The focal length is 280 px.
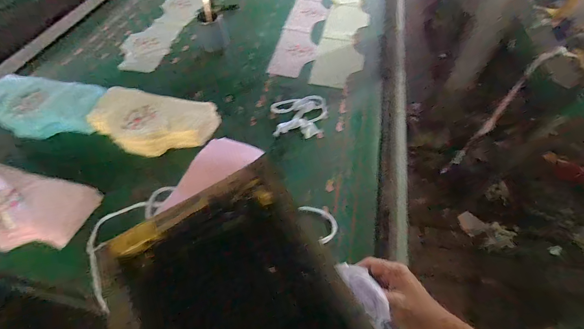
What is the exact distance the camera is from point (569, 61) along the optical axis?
37.55 inches

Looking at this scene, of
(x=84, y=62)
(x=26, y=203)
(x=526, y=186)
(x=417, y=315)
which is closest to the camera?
(x=417, y=315)

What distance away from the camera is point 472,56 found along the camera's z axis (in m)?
1.466

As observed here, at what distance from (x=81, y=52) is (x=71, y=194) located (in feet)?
2.172

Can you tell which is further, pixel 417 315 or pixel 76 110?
pixel 76 110

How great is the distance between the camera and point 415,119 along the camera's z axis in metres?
2.031

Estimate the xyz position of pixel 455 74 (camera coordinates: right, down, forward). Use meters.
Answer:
(0.946, -0.519, 1.615)

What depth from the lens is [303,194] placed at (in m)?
0.702

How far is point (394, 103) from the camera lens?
88.5 centimetres

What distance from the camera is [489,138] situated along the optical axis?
1.431 meters

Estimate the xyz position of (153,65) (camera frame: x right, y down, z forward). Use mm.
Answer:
(-495, -356, 1003)

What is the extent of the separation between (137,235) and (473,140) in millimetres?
1639

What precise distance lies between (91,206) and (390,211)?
0.710 m

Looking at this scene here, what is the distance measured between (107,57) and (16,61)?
33.1cm

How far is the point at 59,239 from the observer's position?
2.037ft

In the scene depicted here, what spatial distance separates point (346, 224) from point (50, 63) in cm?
115.6

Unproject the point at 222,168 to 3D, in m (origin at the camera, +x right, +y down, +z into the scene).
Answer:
(-0.168, 0.009, 0.686)

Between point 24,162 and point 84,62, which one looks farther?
point 84,62

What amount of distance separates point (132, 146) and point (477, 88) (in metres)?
1.660

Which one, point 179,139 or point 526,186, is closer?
point 179,139

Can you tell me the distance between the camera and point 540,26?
106.5cm

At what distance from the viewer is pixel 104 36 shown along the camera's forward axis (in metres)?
1.126

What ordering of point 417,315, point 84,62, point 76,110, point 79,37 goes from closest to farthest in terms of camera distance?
point 417,315 < point 76,110 < point 84,62 < point 79,37
